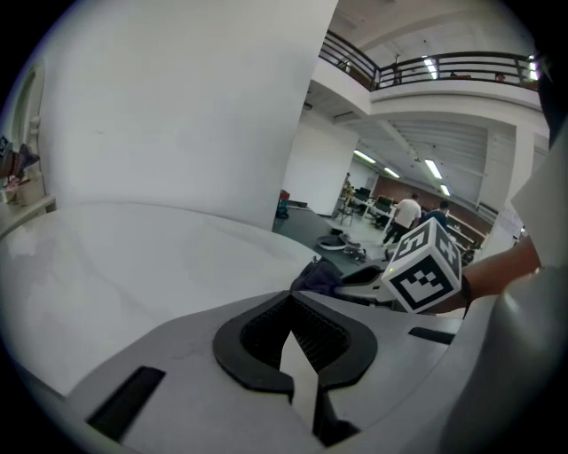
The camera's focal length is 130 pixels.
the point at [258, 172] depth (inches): 19.0
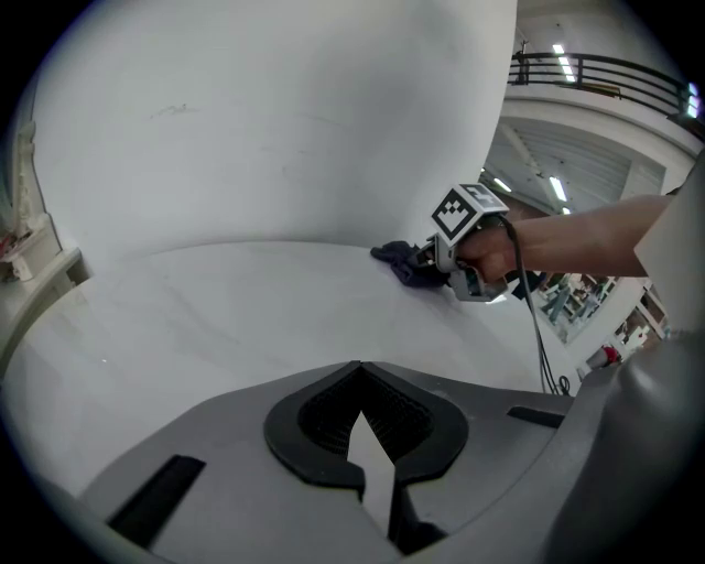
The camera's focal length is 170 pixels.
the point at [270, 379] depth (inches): 5.1
